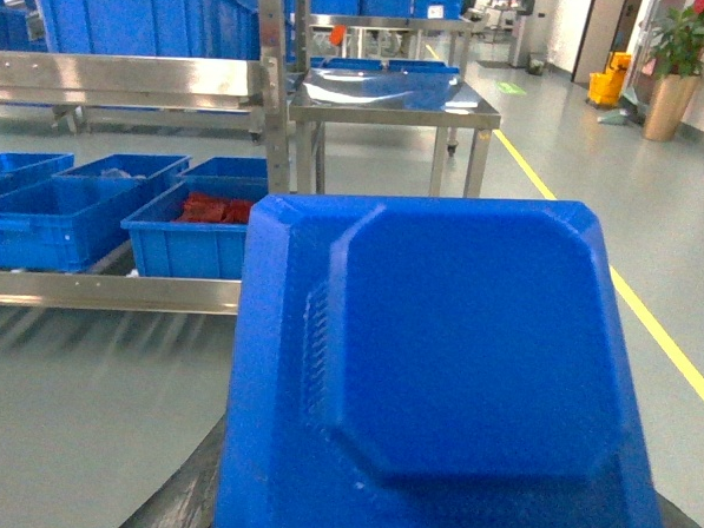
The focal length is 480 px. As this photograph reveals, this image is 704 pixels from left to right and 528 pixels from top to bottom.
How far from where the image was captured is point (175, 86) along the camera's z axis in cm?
99.8

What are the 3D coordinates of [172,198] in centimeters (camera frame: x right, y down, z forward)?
(-57.8, -21.1, 153.8)

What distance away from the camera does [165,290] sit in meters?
1.29

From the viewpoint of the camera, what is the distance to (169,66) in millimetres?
983

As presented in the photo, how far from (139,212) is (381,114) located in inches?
27.97

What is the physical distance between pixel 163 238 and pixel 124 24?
51.2 centimetres

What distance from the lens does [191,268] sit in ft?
4.24

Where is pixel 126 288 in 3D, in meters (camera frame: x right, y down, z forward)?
(-0.611, 0.066, 1.290)

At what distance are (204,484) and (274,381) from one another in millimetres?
19

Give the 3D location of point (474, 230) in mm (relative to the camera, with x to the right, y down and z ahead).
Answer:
(17, -5, 64)

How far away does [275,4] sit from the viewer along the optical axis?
1.04m

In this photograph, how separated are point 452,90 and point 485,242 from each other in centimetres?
157.6

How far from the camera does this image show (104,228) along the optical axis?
1.42 meters

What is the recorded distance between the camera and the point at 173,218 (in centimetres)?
153.5

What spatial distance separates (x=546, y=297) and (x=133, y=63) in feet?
3.65

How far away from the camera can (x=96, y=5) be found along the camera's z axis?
37.67 inches

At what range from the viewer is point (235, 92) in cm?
100.8

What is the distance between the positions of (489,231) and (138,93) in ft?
3.65
